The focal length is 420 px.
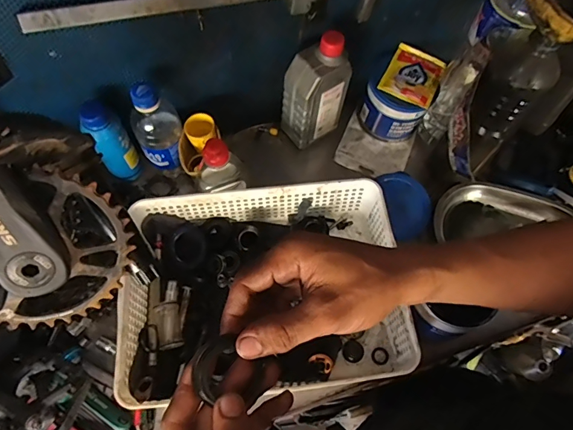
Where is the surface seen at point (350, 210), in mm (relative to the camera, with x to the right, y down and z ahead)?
(93, -7, 608)

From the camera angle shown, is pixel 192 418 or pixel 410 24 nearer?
pixel 192 418

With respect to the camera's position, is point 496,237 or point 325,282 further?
point 496,237

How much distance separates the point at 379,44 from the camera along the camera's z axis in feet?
2.05

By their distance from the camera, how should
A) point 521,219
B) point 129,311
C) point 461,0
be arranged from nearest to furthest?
point 129,311, point 461,0, point 521,219

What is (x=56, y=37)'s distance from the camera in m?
0.45

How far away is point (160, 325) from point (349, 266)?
32.4cm

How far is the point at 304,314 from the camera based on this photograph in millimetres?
272

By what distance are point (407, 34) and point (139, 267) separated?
0.52 m

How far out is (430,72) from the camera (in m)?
0.63

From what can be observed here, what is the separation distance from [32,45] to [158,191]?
24.5cm

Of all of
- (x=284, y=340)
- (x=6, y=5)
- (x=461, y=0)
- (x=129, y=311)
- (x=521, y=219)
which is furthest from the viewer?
(x=521, y=219)

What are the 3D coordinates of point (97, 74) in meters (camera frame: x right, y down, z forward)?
(-0.227, -0.168, 0.500)

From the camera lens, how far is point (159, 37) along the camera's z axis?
49.3 cm

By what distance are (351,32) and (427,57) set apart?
0.14m

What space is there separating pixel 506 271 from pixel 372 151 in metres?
0.39

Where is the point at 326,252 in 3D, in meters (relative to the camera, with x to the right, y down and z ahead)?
(0.027, 0.025, 0.281)

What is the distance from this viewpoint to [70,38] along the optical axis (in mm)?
457

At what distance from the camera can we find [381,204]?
0.54 metres

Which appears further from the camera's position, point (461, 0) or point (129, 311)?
point (461, 0)

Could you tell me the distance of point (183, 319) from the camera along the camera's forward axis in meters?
0.54

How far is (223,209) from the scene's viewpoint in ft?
1.87

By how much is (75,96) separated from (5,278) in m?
0.29
